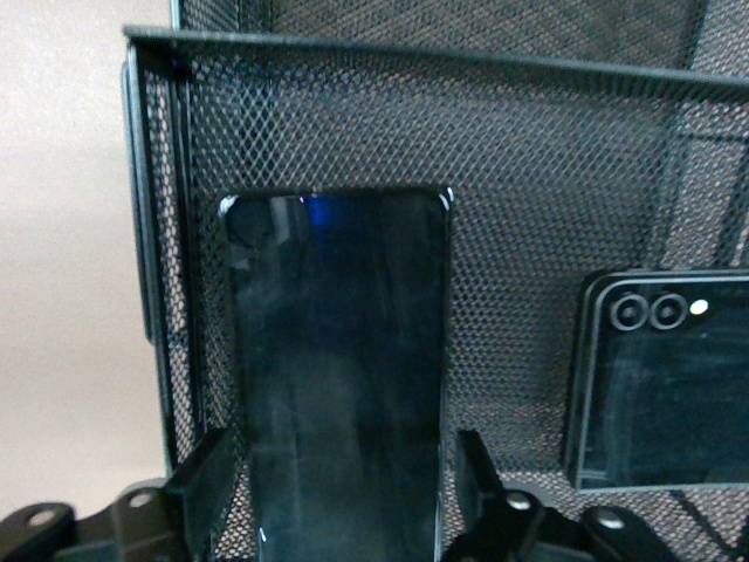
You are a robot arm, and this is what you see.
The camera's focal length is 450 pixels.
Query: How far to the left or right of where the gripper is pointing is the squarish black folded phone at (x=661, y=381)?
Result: 4.3in to the right or so.
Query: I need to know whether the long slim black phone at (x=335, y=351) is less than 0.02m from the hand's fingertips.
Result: no
